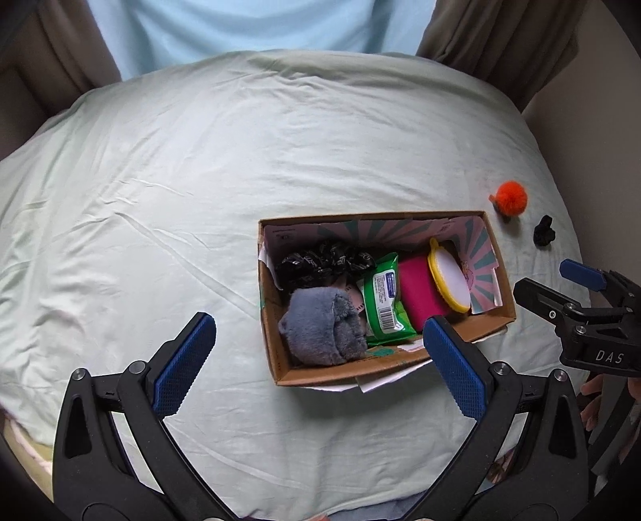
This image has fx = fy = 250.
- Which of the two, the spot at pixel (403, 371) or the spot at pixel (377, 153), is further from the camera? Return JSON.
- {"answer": "spot at pixel (377, 153)"}
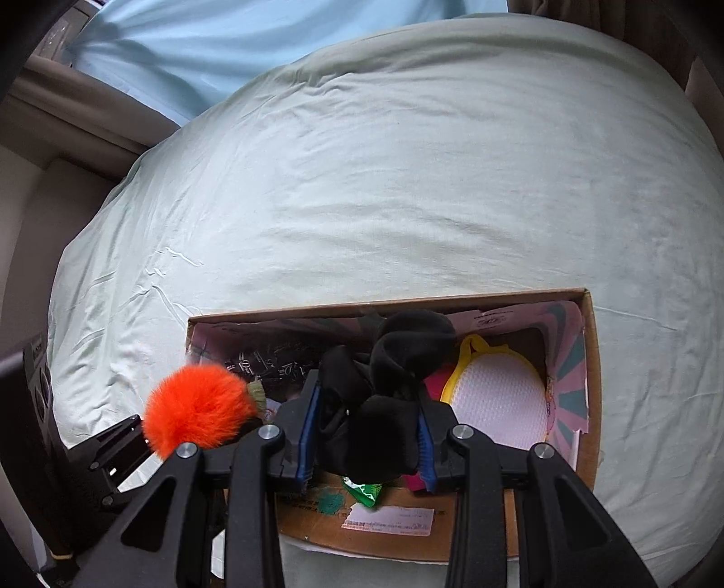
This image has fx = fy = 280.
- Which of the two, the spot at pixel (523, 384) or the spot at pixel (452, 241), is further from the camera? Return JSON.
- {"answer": "spot at pixel (452, 241)"}
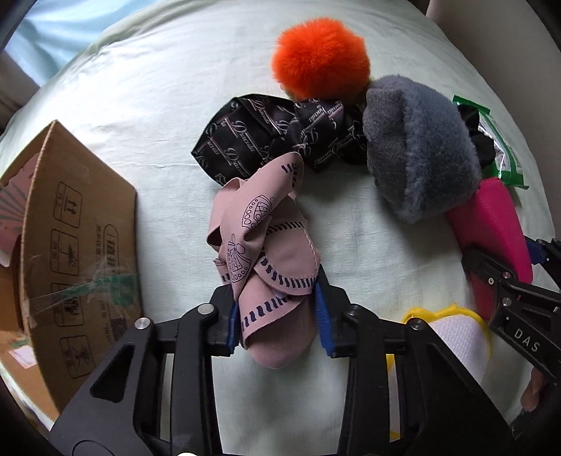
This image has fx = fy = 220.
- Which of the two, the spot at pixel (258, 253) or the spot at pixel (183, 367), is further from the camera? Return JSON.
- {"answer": "spot at pixel (258, 253)"}
